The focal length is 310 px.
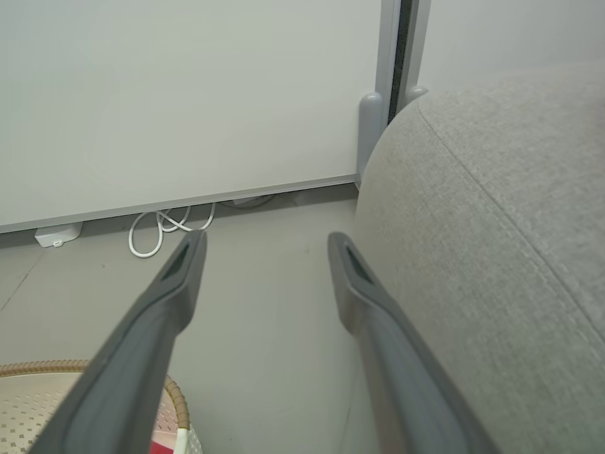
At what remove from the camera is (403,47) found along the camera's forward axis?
0.512 meters

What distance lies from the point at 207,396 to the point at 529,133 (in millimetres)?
456

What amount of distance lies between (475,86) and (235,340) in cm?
44.2

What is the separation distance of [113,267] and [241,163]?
0.345 metres

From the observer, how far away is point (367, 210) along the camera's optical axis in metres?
0.318

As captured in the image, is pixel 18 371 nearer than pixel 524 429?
No

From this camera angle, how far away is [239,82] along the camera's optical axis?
0.495 m

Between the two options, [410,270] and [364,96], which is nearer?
[410,270]

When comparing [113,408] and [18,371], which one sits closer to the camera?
[113,408]

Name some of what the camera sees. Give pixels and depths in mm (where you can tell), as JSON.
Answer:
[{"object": "looped white cable", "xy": [172, 223]}, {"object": "seat", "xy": [530, 221], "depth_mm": 154}, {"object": "white adapter", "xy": [57, 235], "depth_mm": 651}, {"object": "white wall panel", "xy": [121, 94], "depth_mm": 473}]

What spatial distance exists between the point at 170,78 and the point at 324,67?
251 millimetres

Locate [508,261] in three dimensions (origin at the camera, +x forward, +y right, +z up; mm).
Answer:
(151, 95, -16)

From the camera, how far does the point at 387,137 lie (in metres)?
0.307

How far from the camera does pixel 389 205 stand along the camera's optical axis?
0.857ft

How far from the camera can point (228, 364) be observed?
449mm

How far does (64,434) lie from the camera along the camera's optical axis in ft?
0.152

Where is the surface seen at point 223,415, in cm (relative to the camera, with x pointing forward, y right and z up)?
(39.9, -10.5, -25.2)

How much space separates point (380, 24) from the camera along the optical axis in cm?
47.5
